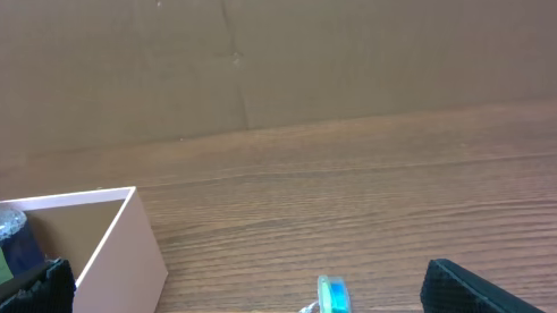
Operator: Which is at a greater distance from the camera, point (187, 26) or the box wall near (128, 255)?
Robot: point (187, 26)
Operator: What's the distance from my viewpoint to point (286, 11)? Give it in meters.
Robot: 0.546 m
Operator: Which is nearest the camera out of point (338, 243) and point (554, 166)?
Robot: point (338, 243)
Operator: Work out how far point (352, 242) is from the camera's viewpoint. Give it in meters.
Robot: 0.367 m
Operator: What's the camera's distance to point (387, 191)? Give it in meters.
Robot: 0.434 m
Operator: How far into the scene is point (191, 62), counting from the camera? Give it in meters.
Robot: 0.587 m
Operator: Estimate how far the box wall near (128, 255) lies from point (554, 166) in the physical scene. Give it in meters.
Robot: 0.453 m
